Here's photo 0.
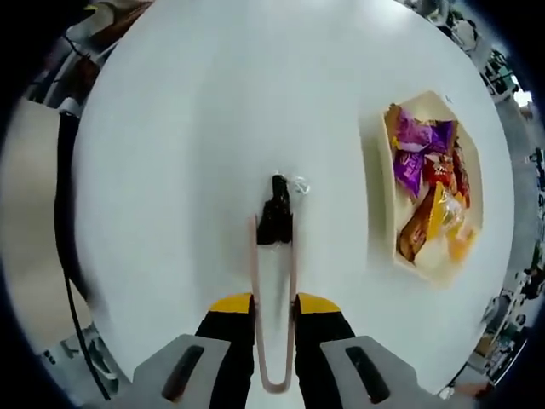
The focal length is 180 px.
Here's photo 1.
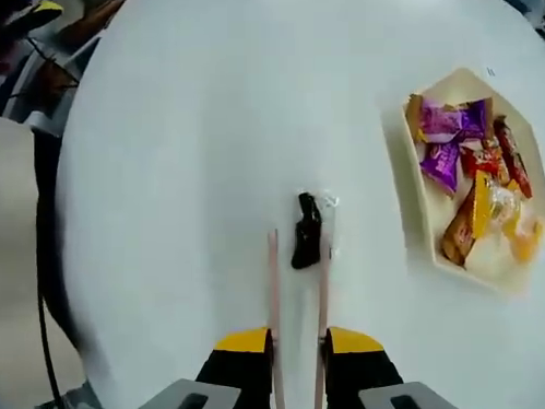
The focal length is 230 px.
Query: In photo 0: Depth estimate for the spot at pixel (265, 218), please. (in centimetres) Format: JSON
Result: {"value_cm": 13.0}
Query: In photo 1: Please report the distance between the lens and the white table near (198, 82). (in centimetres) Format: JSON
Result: {"value_cm": 19.2}
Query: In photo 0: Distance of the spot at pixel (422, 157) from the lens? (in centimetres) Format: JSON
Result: {"value_cm": 11.4}
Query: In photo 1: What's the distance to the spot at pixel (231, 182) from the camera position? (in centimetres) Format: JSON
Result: {"value_cm": 17.4}
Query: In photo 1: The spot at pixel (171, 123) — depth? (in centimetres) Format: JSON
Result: {"value_cm": 18.9}
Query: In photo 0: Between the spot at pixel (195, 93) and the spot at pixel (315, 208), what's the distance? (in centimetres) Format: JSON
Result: {"value_cm": 15.2}
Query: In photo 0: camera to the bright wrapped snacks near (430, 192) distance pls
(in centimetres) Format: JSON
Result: {"value_cm": 13.1}
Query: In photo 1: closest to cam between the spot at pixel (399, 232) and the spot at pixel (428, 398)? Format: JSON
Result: {"value": "spot at pixel (428, 398)"}
